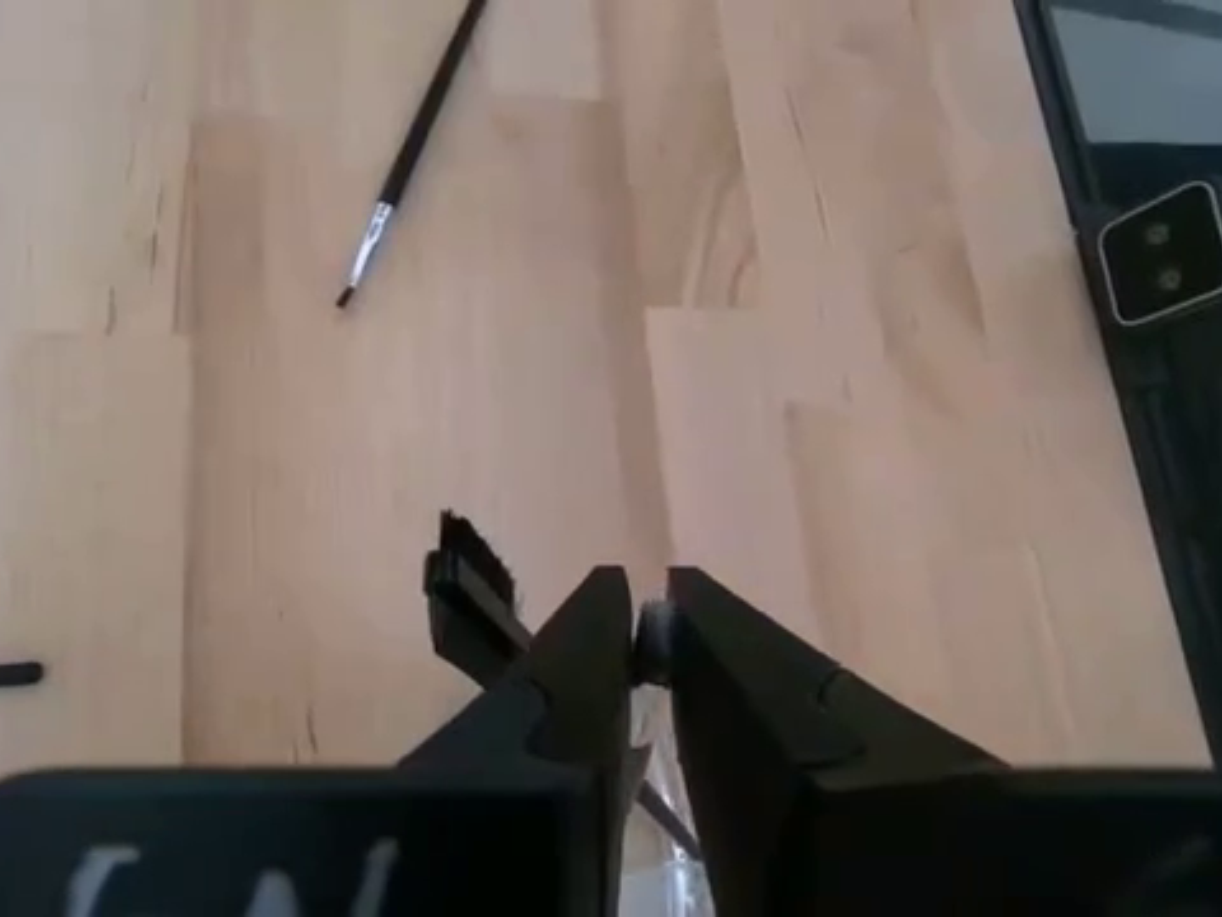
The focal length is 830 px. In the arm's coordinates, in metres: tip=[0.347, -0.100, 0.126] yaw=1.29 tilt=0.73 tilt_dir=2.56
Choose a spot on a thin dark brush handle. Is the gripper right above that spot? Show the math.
Thin dark brush handle: pixel (431, 103)
Where the gripper would land: (497, 687)
Error right in the image ≈ -0.029 m
Error up in the image ≈ 0.181 m
Image right, in the arm's axes = (cos(yaw), sin(yaw)) = (cos(1.29), sin(1.29)) = (0.277, 0.961)
Image up, in the arm's axes = (-sin(yaw), cos(yaw)) = (-0.961, 0.277)
Move = error right × image right + error up × image up = -0.029 × (0.277, 0.961) + 0.181 × (-0.961, 0.277) = (-0.182, 0.022) m
Goal = tip + move = (0.347, -0.100) + (-0.182, 0.022) = (0.165, -0.078) m
Length of the move = √((-0.182)² + 0.022²) = 0.183 m
Lined up (within 0.02 m)? 0.183 ≥ 0.02, so no
